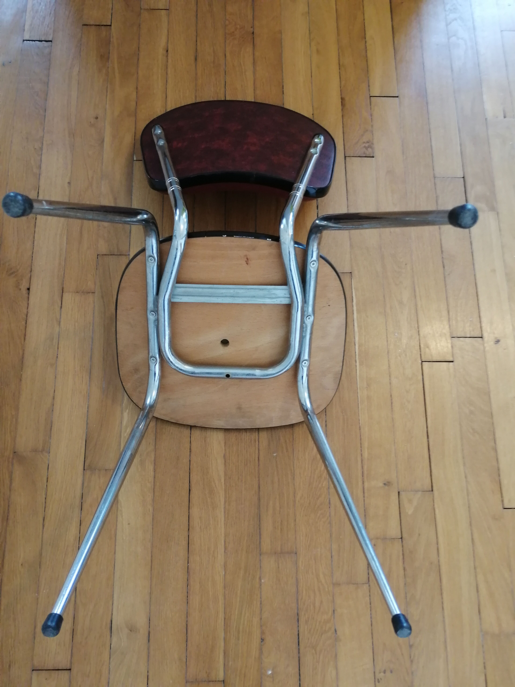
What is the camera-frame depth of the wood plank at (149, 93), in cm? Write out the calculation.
Opposite edges: (147, 9), (140, 158)
Real span across the view: about 33.3 cm
Span in pixels = sqrt((147 - 140)^2 + (158 - 9)^2) = 149 px
Focal length: about 600 px
Distance = focal length * real span / span in pixels = 600 * 33.3 / 149 = 134.1 cm
